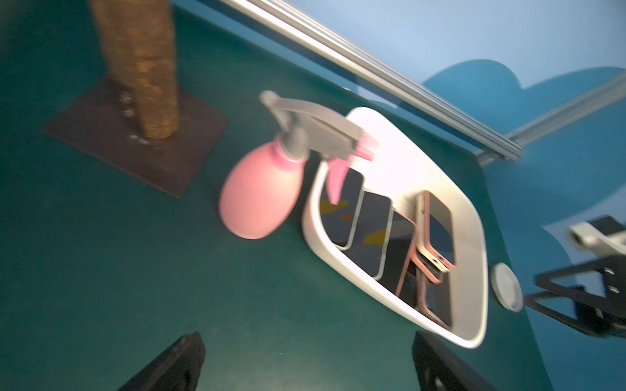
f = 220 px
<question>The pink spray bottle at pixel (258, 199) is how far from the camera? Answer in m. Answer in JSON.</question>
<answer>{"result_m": 0.218}</answer>
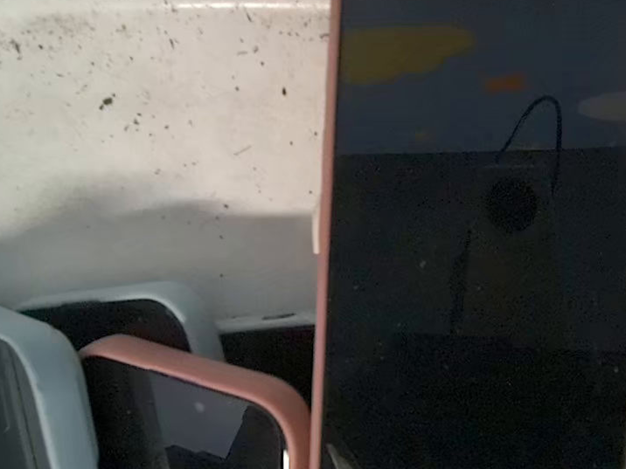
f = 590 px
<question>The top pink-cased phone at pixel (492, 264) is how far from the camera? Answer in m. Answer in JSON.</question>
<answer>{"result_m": 0.132}</answer>
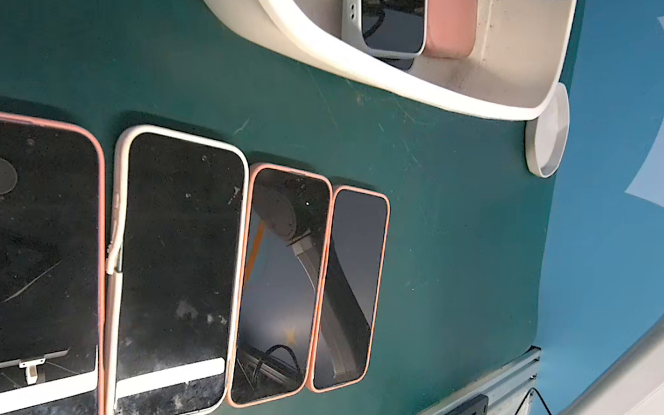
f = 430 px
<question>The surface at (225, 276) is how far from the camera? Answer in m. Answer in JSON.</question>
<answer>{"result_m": 0.252}</answer>
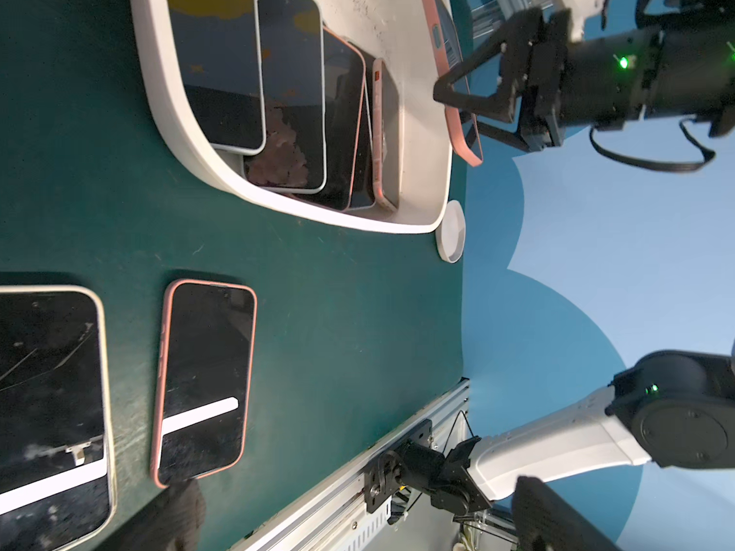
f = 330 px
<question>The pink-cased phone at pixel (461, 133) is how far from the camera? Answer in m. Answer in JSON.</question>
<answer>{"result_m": 0.292}</answer>
